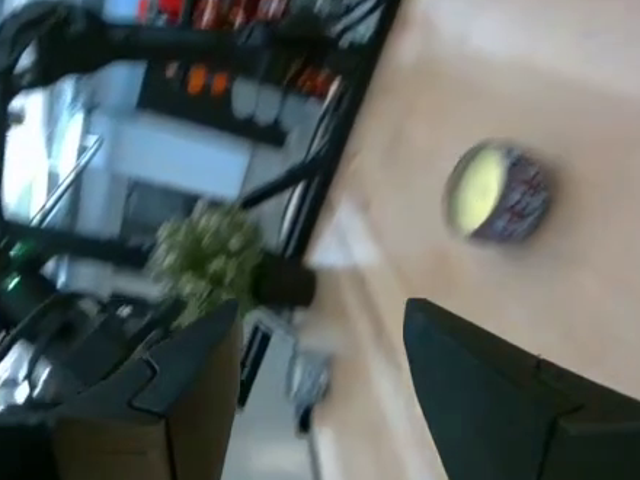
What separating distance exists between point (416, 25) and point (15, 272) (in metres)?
0.476

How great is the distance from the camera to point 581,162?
0.881 feet

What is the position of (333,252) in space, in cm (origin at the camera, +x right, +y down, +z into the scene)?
(1.6, 1.6, 61.6)

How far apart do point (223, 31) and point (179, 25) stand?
5.3cm

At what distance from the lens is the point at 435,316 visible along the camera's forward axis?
0.096 m

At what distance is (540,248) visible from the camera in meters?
0.282

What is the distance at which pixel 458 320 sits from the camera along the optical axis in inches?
3.68

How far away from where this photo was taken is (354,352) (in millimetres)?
486

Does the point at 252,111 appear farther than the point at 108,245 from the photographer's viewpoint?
Yes

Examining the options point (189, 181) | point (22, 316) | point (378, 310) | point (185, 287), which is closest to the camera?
point (22, 316)

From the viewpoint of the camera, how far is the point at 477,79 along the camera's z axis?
1.265 ft

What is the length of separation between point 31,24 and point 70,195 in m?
4.877

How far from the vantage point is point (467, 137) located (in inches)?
14.95

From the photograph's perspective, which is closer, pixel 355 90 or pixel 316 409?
pixel 316 409

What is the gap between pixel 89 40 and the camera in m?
0.491

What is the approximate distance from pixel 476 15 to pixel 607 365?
1.008 feet

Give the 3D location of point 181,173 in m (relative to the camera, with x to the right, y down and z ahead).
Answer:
(-1.494, -0.710, 4.918)

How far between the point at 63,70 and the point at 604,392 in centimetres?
58.0

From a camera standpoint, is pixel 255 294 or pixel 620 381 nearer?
pixel 620 381

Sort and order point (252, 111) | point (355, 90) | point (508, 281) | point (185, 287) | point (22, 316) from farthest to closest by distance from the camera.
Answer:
point (252, 111)
point (355, 90)
point (185, 287)
point (22, 316)
point (508, 281)

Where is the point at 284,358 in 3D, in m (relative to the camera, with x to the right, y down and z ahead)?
(-0.056, 0.180, 0.714)

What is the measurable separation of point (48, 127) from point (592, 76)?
17.125ft

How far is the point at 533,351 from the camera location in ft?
0.884
